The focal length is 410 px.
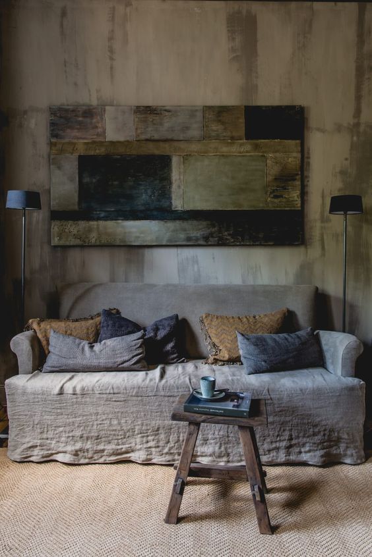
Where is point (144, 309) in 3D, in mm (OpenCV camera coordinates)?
(-299, 227, 3006)

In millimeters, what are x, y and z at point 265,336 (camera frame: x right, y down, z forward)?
(507, 368, 2646)

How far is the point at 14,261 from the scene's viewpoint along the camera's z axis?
3297mm

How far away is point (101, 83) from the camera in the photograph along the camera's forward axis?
3227 mm

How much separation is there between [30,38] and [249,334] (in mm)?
2814

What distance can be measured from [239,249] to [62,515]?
7.06ft

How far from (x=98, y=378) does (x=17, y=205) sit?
1.30 metres

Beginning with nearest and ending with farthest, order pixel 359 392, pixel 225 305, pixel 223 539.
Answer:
pixel 223 539 → pixel 359 392 → pixel 225 305

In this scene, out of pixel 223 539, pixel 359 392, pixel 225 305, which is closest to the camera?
pixel 223 539

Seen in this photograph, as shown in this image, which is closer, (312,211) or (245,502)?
(245,502)

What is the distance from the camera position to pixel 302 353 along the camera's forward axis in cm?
257

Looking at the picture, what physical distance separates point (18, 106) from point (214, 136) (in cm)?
155

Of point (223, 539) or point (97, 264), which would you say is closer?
point (223, 539)

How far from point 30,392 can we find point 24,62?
2.53 metres

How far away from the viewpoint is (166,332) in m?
2.80

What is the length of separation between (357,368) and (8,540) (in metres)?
2.58

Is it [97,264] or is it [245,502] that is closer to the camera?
[245,502]

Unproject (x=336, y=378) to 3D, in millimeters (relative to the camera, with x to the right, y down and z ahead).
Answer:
(857, 570, 2367)

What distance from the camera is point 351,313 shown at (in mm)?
3283

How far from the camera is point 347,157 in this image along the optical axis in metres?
3.25

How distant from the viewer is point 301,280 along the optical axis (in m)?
3.28

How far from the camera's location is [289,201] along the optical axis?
3.22 m

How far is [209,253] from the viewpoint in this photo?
3.26m
